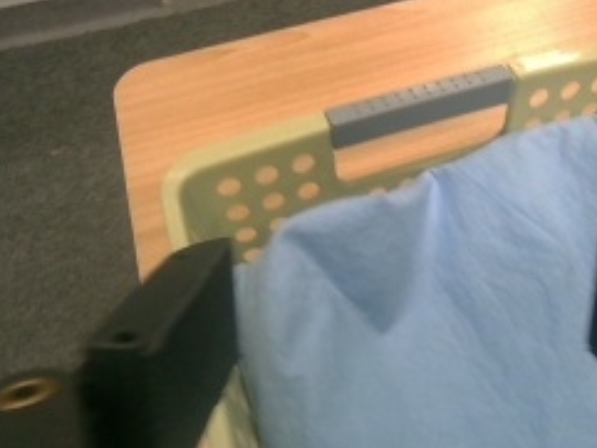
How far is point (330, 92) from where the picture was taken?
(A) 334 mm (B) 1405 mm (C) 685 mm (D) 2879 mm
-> (A)
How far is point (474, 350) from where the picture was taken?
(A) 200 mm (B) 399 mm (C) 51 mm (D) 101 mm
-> (A)
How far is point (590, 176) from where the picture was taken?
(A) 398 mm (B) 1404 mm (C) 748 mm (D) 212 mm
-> (D)
